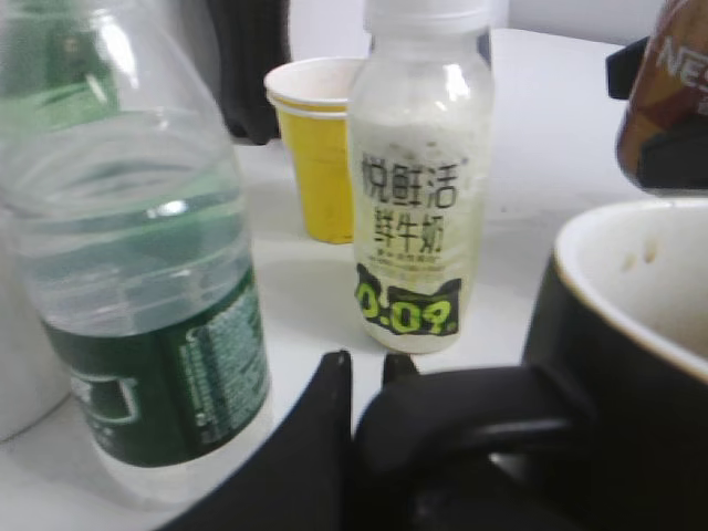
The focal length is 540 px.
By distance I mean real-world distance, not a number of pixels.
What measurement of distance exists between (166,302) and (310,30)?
1.370ft

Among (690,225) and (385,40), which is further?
(385,40)

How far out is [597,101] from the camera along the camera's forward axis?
1.579ft

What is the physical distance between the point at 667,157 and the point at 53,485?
0.25 m

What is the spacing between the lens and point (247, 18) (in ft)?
1.23

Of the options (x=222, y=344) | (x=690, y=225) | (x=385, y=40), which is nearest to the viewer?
(x=690, y=225)

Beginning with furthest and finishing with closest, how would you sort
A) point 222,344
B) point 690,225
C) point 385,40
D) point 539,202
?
point 539,202 > point 385,40 > point 222,344 > point 690,225

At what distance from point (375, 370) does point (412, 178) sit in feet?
0.27

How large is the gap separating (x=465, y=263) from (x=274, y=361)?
0.09 metres

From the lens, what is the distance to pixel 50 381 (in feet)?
0.67

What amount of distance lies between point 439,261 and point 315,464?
0.431 feet

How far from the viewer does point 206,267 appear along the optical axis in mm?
134

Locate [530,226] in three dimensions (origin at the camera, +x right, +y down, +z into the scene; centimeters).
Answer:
(10.0, -1.2, 31.1)

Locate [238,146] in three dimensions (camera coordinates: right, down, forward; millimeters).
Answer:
(-88, -76, 414)

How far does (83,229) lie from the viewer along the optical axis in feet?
0.39

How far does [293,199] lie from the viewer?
338 mm

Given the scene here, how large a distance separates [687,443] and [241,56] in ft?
1.26

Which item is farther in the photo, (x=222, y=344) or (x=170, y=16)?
(x=170, y=16)

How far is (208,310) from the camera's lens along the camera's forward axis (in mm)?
138

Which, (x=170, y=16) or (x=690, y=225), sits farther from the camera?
(x=170, y=16)

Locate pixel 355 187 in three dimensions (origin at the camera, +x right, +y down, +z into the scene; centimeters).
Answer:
(0.1, -2.2, 19.8)

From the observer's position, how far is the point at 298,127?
261 mm

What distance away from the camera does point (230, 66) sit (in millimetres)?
397
